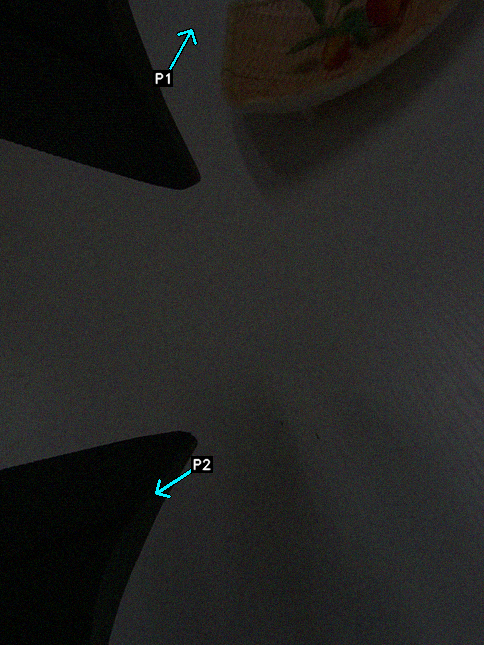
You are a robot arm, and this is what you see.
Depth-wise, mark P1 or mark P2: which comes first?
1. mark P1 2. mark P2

2

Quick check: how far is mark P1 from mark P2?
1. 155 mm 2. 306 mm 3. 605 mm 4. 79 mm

3

